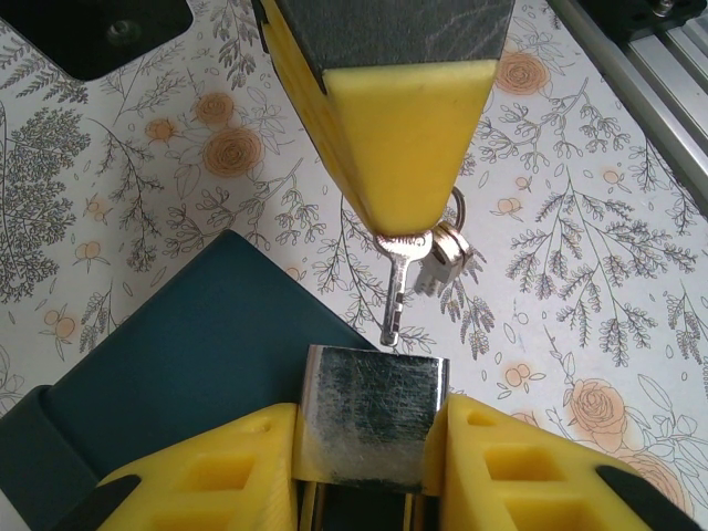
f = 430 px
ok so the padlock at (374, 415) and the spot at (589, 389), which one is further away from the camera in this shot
the spot at (589, 389)
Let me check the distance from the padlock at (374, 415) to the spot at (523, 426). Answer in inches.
1.1 in
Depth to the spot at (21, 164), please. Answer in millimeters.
284 mm
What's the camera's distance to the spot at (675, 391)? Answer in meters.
0.213 m
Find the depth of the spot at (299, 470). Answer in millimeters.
80 mm
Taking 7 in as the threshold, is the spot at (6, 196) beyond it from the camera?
yes
